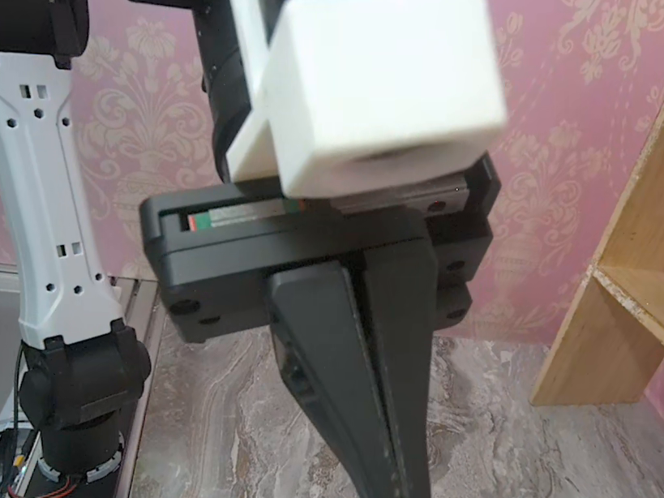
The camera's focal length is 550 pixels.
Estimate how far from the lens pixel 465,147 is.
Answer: ~86mm
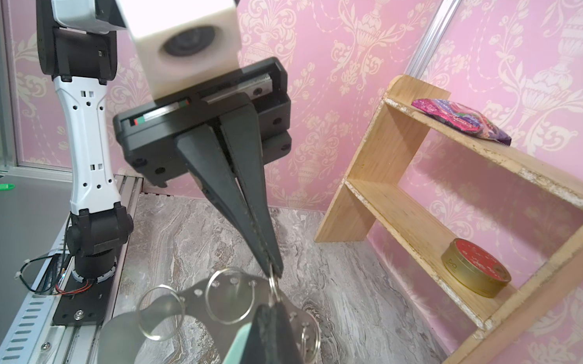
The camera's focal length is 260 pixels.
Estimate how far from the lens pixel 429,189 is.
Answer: ~786mm
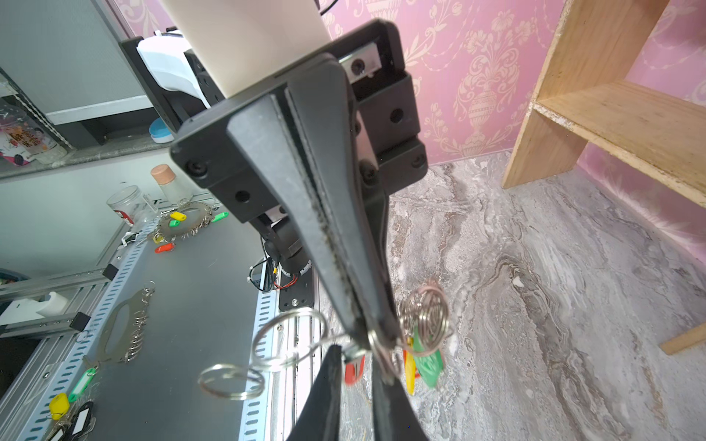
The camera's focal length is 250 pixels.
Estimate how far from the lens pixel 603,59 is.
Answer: ~467mm
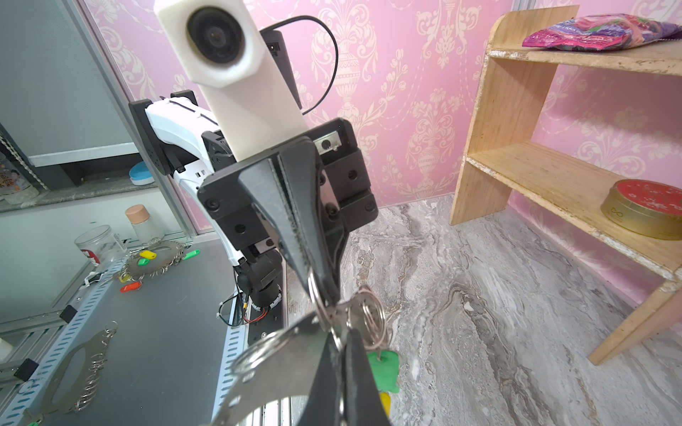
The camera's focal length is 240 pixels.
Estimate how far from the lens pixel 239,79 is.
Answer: ~109mm
